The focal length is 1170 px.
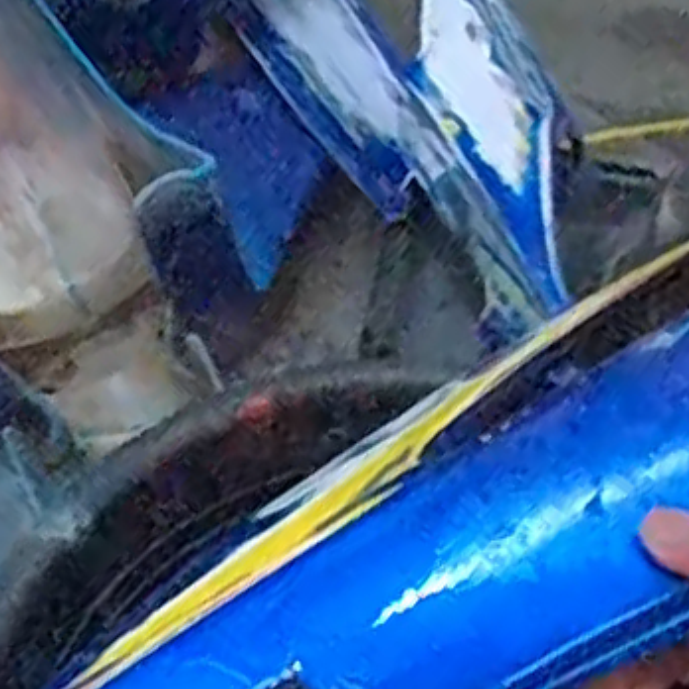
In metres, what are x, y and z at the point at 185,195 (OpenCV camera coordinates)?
(-0.086, -0.081, 0.637)

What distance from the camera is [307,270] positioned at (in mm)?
830

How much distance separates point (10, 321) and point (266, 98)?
279 millimetres

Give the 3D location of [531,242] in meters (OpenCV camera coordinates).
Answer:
(0.107, -0.058, 0.688)

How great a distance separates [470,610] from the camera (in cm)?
35.1

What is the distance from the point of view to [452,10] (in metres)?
0.800

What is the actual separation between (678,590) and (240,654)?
0.432ft

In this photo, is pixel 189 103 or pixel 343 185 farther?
pixel 189 103

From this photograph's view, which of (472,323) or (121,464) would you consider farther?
(472,323)

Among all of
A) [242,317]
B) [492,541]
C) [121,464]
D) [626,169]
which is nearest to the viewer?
[492,541]

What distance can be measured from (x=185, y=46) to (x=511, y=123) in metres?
0.331

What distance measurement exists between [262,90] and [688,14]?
468 millimetres

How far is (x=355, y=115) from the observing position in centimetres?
80.3

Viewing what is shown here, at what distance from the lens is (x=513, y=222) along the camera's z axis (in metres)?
0.698

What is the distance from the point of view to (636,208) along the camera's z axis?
895 mm

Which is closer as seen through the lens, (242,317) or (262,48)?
(242,317)

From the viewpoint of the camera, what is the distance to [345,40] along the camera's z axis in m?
0.810

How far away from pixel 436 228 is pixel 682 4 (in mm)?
536

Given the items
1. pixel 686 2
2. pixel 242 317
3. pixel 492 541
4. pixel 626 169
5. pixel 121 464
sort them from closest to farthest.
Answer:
pixel 492 541
pixel 121 464
pixel 242 317
pixel 626 169
pixel 686 2

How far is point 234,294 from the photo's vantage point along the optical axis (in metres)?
0.664

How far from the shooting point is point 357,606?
1.175 feet

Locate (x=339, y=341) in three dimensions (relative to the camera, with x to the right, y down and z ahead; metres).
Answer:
(-0.004, -0.002, 0.787)

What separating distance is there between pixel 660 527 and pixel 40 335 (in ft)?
1.565
